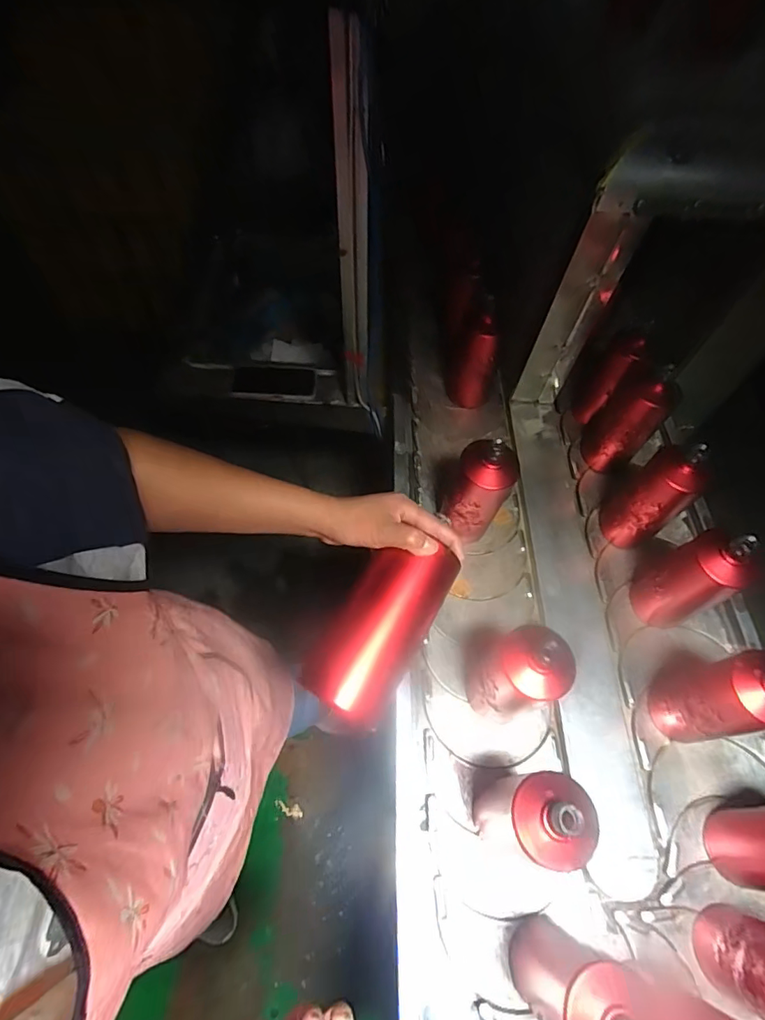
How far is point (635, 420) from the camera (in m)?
0.794
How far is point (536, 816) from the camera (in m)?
0.487
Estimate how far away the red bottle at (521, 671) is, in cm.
60.4
